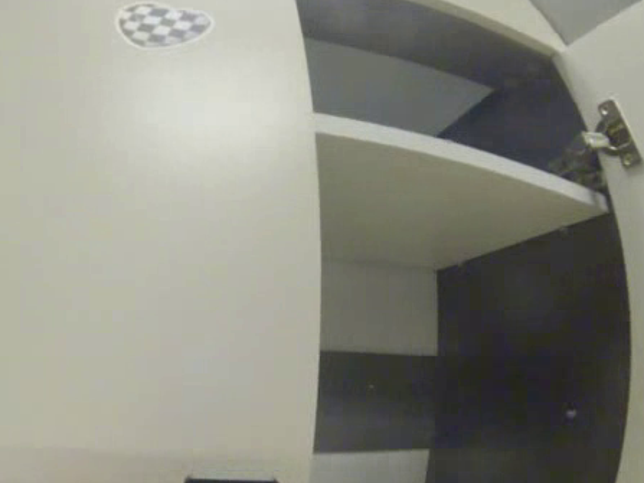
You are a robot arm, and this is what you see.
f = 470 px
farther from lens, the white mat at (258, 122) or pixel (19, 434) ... Not in frame.
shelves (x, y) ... (427, 193)
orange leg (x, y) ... No orange leg in view.
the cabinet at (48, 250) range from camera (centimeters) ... 15
